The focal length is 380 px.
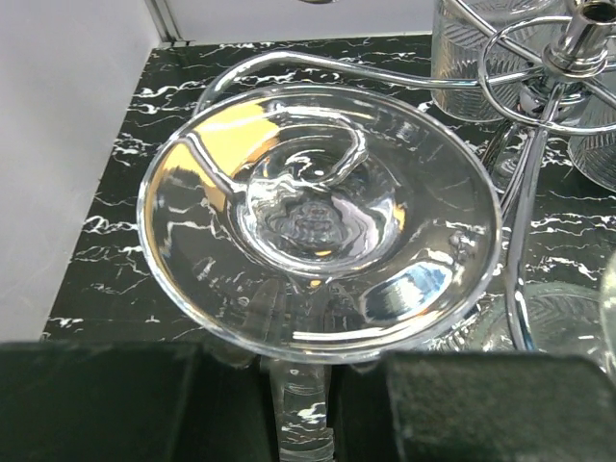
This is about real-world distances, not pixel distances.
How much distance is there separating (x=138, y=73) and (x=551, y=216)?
67.8 cm

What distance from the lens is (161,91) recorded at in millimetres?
627

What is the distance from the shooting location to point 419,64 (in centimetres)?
60.8

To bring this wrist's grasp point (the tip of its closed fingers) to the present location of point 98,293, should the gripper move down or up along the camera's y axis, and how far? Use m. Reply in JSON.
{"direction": "down", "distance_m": 0.053}

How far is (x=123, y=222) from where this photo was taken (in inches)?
19.84

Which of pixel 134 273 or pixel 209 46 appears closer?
pixel 134 273

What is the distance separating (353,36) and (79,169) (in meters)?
0.496

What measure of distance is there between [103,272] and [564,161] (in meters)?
0.618

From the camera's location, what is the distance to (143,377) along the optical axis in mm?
32

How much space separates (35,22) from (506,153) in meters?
0.600

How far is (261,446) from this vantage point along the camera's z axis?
7.8 cm

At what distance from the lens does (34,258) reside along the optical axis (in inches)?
16.75

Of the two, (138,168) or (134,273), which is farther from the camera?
(138,168)

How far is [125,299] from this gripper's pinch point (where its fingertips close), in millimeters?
377

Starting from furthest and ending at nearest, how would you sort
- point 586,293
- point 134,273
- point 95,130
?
point 95,130 > point 134,273 > point 586,293

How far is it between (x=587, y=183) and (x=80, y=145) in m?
0.669

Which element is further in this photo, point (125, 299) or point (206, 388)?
point (125, 299)

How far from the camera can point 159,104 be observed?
2.010 feet

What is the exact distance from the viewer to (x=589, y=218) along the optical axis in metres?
0.452

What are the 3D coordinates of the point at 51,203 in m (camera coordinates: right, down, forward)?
(-0.313, -0.038, 0.451)

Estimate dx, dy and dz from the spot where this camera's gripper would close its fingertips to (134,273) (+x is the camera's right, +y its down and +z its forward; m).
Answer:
(-0.216, 0.030, 0.315)

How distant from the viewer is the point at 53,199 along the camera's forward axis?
1.493 ft

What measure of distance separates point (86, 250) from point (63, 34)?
0.909 ft

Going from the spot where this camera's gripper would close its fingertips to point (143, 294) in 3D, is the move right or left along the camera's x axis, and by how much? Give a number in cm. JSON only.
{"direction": "left", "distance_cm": 19.8}

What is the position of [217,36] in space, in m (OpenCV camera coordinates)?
(-0.176, -0.379, 0.711)

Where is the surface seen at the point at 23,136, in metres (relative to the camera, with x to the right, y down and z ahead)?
(-0.317, -0.109, 0.412)

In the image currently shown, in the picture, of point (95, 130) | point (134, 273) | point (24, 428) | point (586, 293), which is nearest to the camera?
point (24, 428)
